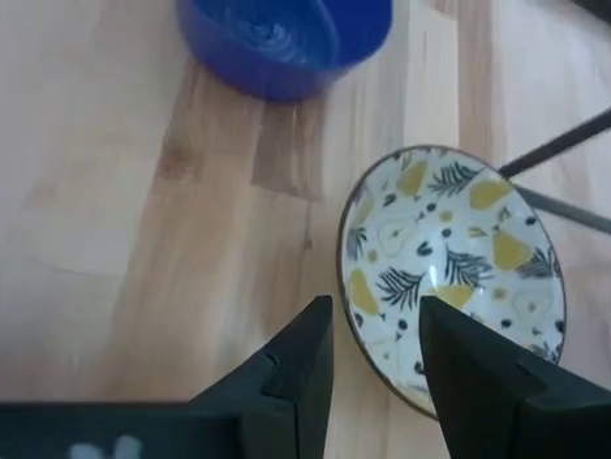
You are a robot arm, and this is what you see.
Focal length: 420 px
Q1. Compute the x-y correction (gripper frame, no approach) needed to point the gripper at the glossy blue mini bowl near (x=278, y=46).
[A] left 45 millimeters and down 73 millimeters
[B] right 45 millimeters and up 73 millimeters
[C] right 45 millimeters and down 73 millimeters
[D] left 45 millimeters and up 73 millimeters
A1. [D]

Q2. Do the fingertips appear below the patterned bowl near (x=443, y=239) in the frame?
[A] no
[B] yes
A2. [B]

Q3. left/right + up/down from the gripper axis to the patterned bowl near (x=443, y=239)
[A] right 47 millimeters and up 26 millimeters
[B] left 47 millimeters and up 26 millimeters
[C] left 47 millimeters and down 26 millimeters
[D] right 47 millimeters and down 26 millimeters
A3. [D]

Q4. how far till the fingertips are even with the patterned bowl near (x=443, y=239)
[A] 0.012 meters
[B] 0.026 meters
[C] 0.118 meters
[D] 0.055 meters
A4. [C]

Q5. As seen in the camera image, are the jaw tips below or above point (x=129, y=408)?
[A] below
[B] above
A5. [B]

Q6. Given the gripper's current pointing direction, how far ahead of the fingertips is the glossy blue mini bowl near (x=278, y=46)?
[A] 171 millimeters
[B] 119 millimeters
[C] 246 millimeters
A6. [A]

